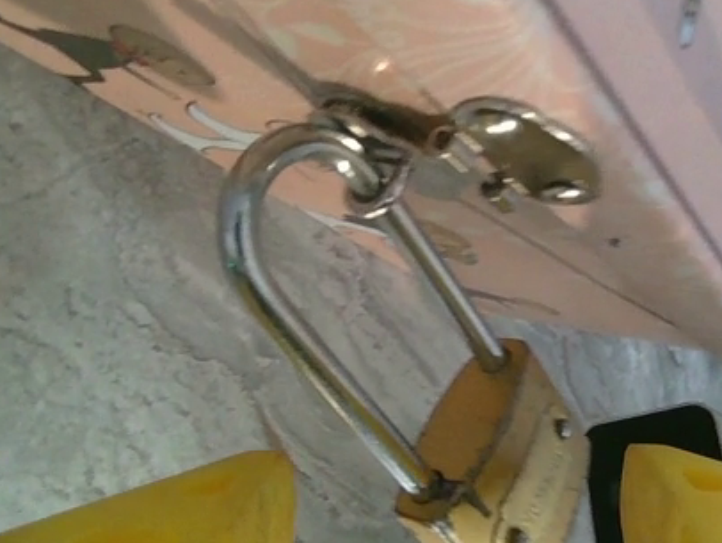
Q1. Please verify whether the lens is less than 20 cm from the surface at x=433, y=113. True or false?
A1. True.

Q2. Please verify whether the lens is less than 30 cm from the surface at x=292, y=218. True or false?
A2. True.

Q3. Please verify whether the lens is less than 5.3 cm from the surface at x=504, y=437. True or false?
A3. False.

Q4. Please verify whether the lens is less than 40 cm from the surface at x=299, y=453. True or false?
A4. True.

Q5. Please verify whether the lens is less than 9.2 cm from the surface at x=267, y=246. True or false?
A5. False.

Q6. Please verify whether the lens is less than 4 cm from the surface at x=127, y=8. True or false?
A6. False.

